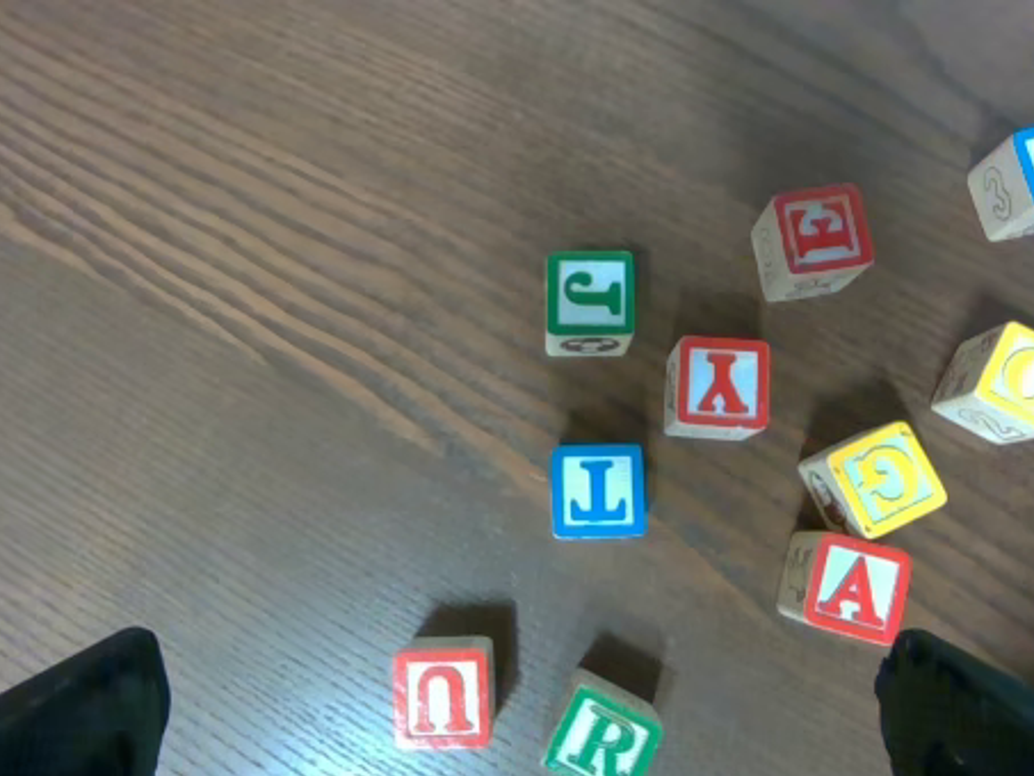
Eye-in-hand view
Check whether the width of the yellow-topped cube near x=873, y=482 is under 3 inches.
yes
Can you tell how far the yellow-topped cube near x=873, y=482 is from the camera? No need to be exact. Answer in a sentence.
The yellow-topped cube near x=873, y=482 sits about 9 inches away.
